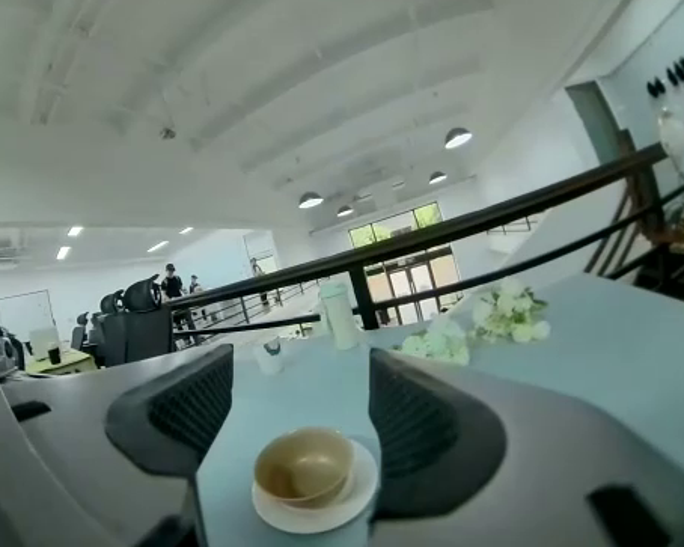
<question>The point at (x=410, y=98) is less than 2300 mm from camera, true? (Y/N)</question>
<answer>N</answer>
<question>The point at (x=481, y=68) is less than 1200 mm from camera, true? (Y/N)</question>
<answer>N</answer>
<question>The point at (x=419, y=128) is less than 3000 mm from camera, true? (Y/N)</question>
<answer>N</answer>
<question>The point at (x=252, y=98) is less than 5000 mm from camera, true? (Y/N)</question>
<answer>Y</answer>
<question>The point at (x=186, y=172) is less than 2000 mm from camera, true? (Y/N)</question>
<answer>N</answer>
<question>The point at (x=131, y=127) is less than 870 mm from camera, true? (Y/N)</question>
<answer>N</answer>
